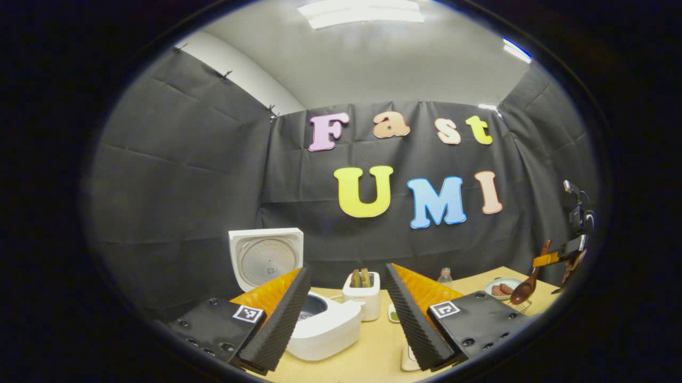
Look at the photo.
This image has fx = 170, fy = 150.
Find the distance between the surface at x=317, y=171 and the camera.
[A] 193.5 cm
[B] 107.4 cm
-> B
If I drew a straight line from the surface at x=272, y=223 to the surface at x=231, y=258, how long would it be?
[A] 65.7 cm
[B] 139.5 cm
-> A
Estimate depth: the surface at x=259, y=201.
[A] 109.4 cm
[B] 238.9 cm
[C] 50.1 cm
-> A
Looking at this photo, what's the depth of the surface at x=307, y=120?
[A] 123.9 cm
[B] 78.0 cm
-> A
